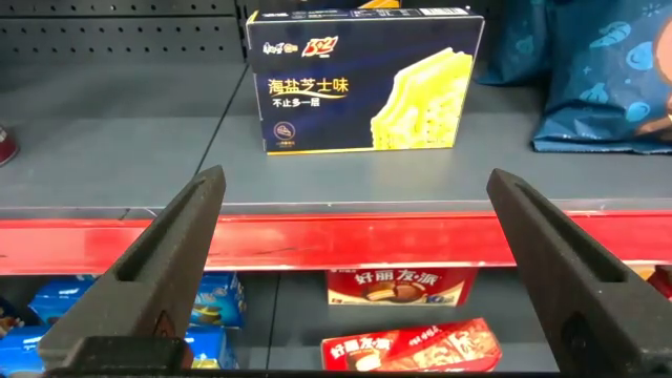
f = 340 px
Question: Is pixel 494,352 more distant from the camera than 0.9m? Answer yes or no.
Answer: No.

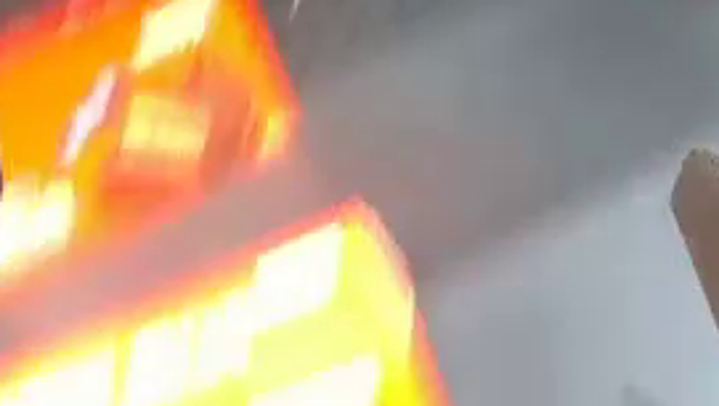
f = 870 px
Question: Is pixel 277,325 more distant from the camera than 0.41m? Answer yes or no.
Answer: No.

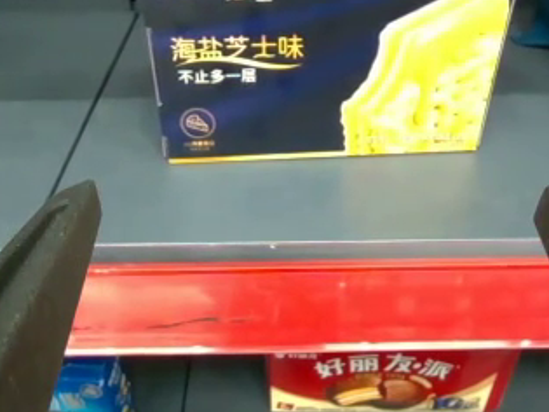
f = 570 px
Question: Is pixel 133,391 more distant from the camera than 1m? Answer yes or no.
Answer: No.

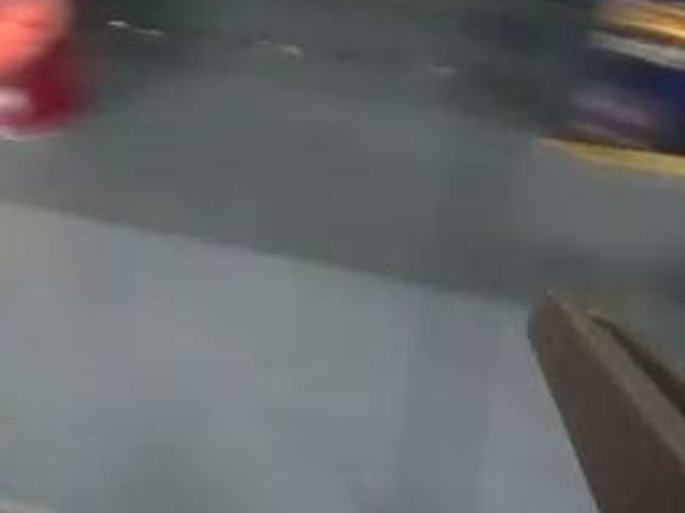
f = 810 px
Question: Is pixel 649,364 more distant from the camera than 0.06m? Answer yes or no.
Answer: Yes.

